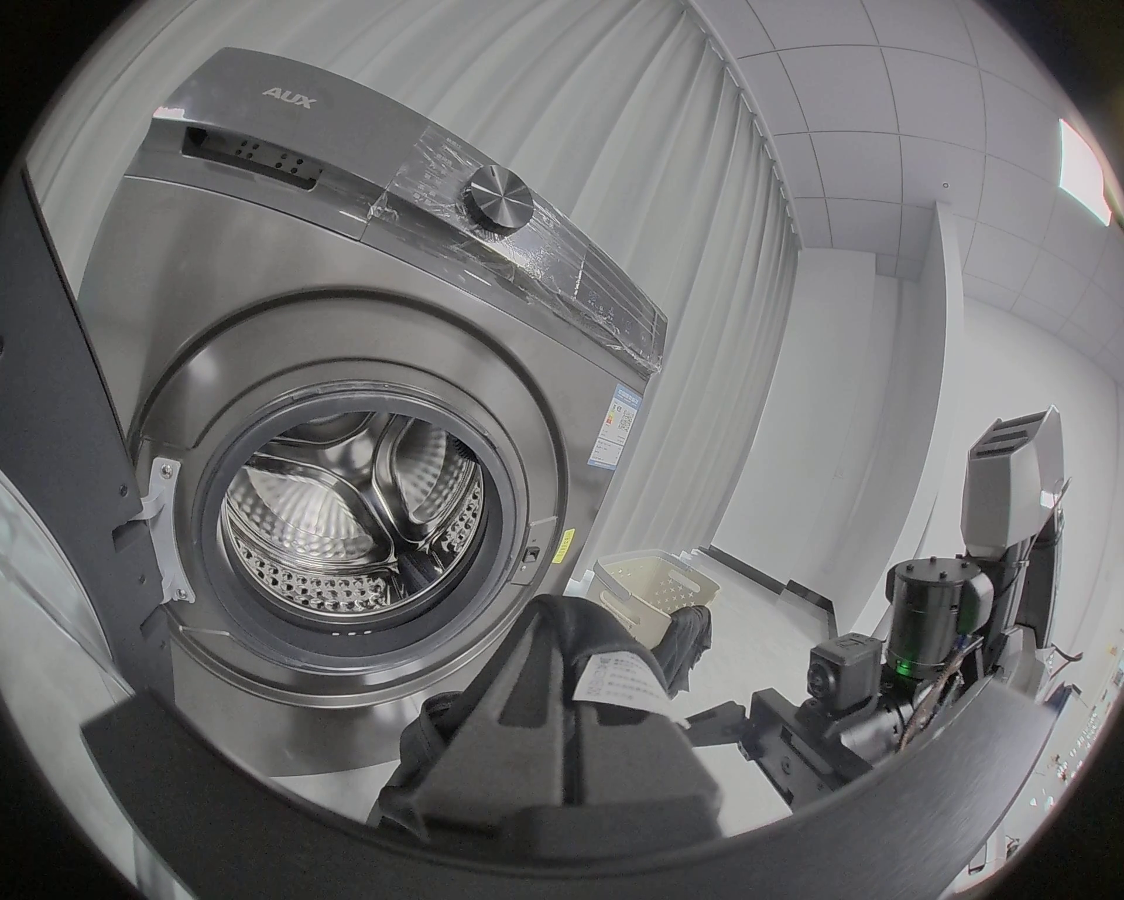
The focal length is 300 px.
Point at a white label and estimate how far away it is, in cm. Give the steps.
Position in the image: (626, 401)
Edges: (600, 467), (631, 390)
Apparent size = sqrt((631 - 600)^2 + (467 - 390)^2) = 83 px
Real size: about 11.6 cm
Distance = focal length * real size / apparent size = 300 * 11.6 / 83 = 41.9 cm
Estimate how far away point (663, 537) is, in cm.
165.3
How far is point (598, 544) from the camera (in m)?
1.253
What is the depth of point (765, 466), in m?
2.093
